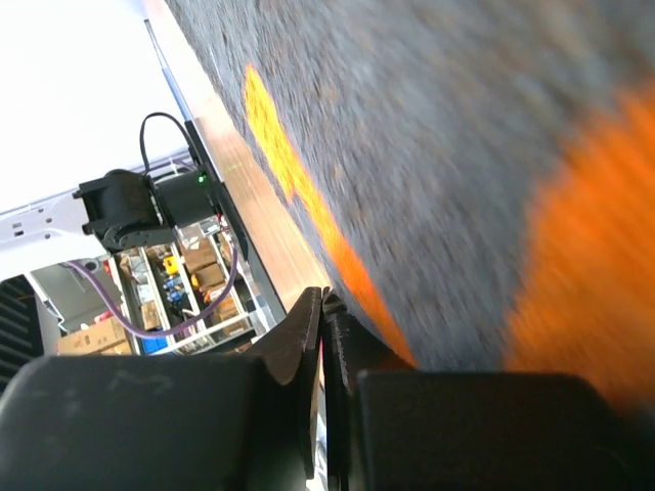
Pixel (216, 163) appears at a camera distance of 437 millimetres.
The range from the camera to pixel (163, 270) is 2863 millimetres.
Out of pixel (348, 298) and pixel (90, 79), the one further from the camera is pixel (90, 79).
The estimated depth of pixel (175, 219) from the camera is 480 millimetres.
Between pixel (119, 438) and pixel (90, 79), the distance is 774 millimetres.
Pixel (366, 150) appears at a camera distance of 69 millimetres.
